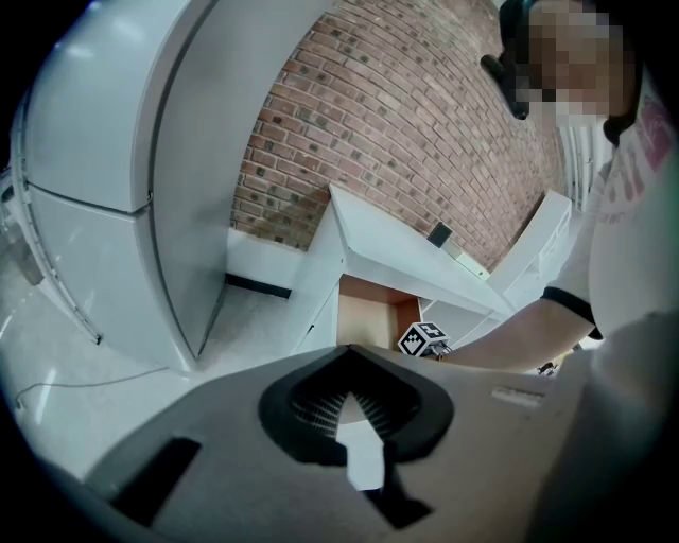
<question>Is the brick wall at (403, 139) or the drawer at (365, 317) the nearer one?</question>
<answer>drawer</answer>
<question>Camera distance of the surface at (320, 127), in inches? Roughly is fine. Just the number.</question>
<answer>21</answer>
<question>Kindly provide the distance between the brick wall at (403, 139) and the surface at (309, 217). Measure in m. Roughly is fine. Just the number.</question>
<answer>0.61</answer>
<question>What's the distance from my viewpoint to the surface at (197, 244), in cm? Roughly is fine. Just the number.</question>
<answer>39</answer>
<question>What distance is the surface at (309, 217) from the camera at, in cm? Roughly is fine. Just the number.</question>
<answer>79</answer>
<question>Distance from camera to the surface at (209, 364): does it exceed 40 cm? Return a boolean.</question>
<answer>true</answer>
